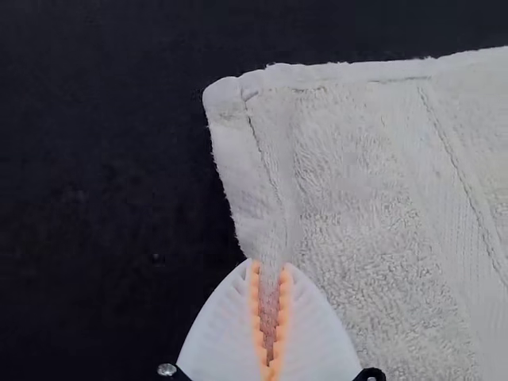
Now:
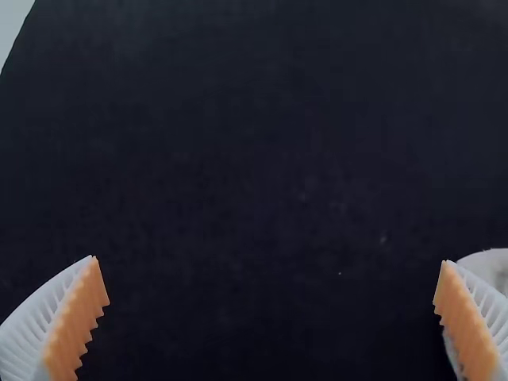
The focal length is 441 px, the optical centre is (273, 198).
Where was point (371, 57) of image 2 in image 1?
out of view
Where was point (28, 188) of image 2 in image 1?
out of view
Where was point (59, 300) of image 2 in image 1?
on the gripper
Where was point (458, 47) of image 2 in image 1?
out of view
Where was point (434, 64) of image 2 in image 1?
out of view
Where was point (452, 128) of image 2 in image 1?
out of view
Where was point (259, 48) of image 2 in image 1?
out of view
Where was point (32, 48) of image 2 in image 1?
out of view
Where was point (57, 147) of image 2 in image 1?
out of view
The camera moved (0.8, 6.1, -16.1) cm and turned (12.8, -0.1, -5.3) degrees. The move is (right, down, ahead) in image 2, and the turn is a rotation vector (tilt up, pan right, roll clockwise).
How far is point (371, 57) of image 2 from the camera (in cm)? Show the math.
In image 1: out of view, so can't triangulate
Estimated depth ≈ 37.3 cm
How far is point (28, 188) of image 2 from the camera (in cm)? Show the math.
In image 1: out of view, so can't triangulate
Estimated depth ≈ 25.5 cm
